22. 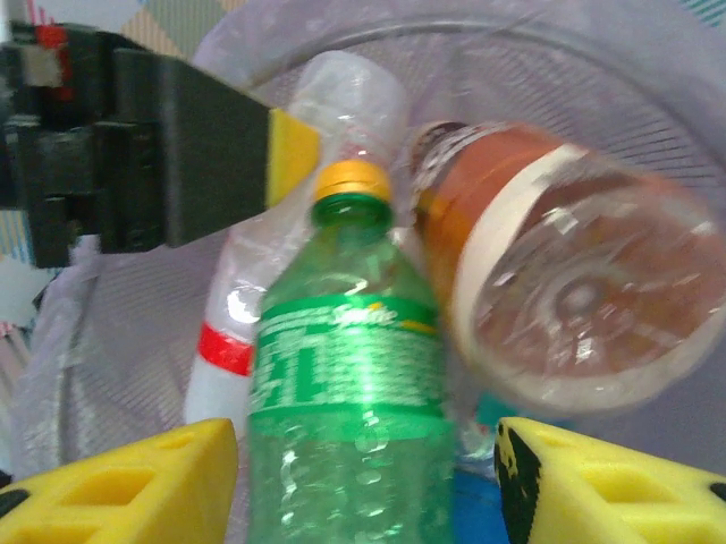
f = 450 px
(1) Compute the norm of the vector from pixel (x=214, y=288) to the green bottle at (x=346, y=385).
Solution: ~4.0 in
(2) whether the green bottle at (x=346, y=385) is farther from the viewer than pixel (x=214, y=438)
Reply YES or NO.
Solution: YES
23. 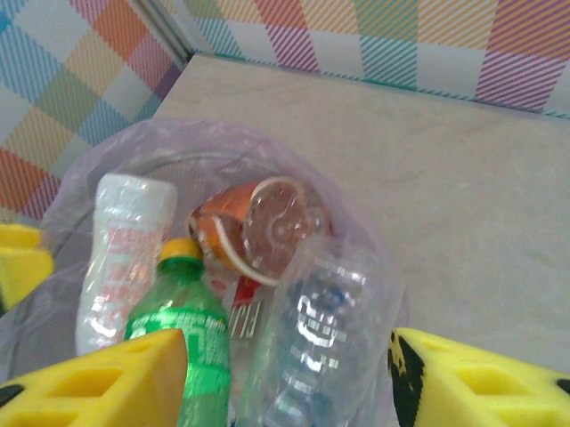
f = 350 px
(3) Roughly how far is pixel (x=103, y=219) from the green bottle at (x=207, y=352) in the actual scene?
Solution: ~4.4 in
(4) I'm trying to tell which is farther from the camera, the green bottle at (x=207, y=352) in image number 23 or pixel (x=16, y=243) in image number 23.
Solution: pixel (x=16, y=243) in image number 23
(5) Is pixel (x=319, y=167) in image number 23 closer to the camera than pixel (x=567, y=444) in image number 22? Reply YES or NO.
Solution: NO
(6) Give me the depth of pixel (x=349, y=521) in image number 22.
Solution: ~3.9 in
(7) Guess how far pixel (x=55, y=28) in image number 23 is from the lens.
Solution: ~22.5 in
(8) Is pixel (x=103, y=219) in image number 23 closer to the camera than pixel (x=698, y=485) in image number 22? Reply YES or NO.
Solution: NO
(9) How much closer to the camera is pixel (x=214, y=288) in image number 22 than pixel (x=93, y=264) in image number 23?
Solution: 1.6 in
